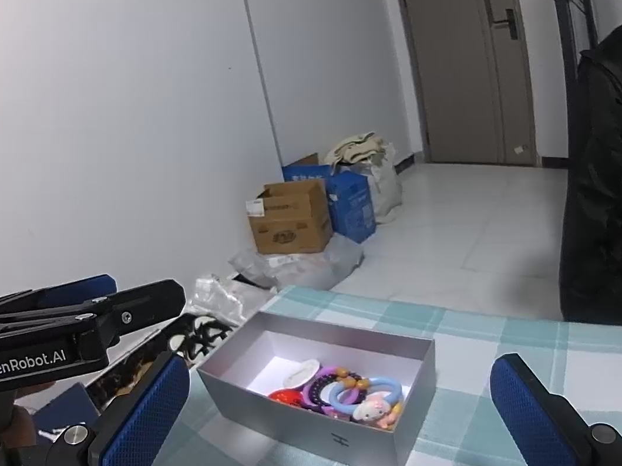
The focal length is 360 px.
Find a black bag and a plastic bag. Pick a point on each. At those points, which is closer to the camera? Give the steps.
Black bag: at (620, 212), depth ≈ 34.7 cm
Plastic bag: at (323, 270), depth ≈ 126.1 cm
Compare the depths: 34.7 < 126.1
Answer: black bag
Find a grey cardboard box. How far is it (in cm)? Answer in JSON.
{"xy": [268, 347], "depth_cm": 37.3}
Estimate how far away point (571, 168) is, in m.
0.48
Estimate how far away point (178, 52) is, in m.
1.02
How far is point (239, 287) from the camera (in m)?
1.21
